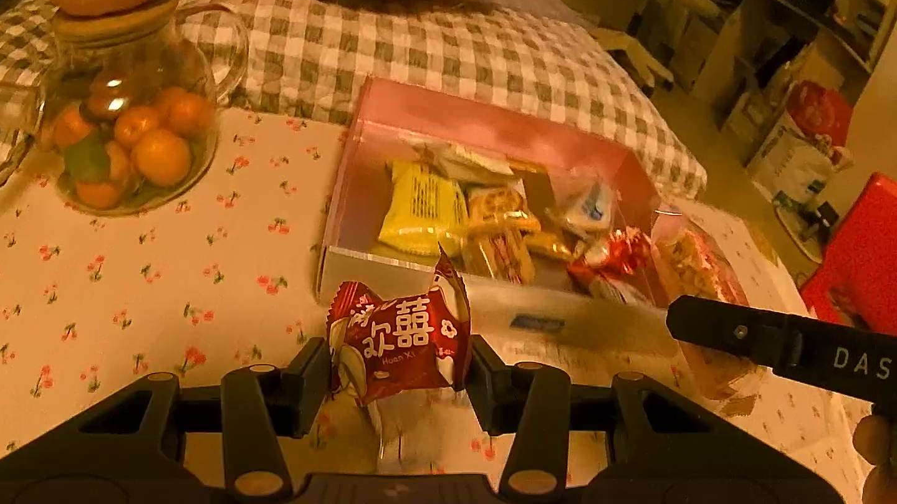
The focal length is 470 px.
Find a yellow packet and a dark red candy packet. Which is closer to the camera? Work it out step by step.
Yellow packet: at (422, 205), depth ≈ 29.8 cm
Dark red candy packet: at (398, 346), depth ≈ 13.3 cm
Comparison: 13.3 < 29.8
Answer: dark red candy packet
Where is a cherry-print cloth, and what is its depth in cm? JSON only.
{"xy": [117, 284], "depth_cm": 23.6}
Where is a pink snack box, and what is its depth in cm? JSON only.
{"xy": [460, 113], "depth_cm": 38.4}
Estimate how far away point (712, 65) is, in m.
1.775
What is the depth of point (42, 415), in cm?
17.1
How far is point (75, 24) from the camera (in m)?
0.197
